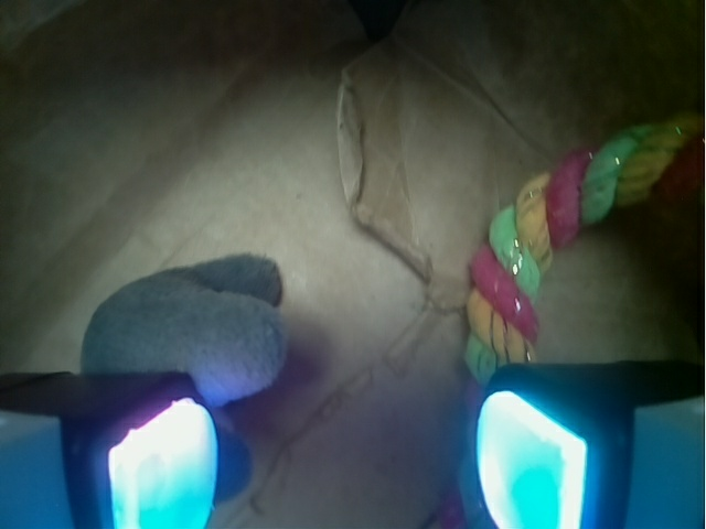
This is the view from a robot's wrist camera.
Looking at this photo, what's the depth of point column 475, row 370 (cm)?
roughly 8.6 cm
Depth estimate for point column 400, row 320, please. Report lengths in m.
roughly 0.100 m
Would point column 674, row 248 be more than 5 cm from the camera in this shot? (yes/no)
yes
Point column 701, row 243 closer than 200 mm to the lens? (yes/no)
yes
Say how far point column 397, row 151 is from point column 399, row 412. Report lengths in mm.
roughly 72 mm
